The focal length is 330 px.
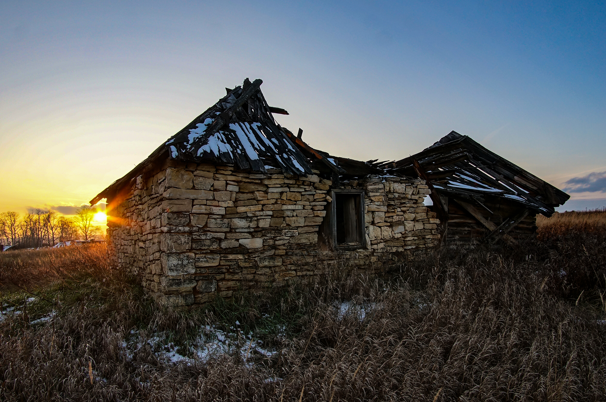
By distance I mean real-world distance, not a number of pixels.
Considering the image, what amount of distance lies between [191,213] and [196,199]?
25 centimetres

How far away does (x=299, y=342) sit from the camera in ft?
13.0

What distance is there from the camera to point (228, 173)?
558cm

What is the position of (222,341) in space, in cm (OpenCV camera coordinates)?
(-105, 186, 440)

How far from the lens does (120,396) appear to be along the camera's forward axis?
326 centimetres

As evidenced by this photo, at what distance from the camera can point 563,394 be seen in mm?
2615

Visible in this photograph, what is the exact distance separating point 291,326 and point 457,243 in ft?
18.7

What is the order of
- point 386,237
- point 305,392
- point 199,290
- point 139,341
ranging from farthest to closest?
point 386,237
point 199,290
point 139,341
point 305,392

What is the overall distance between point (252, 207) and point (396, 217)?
3.50 meters

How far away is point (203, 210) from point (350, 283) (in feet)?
9.18

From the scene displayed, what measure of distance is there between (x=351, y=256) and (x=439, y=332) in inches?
122

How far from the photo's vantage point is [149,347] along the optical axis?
13.6 ft

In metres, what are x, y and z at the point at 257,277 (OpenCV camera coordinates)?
(-0.78, 1.33, 5.76)

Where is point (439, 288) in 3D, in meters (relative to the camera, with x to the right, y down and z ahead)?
(2.40, 1.52, 5.66)

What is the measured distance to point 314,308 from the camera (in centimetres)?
501

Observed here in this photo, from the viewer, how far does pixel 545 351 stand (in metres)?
3.49

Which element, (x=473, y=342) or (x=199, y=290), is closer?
(x=473, y=342)

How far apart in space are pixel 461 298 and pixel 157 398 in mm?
3901

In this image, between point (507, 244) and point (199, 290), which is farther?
point (507, 244)

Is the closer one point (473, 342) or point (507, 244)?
point (473, 342)

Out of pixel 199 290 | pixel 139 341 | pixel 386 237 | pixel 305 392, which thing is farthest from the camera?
pixel 386 237

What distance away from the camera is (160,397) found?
298cm

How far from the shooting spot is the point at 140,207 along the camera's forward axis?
6.68m
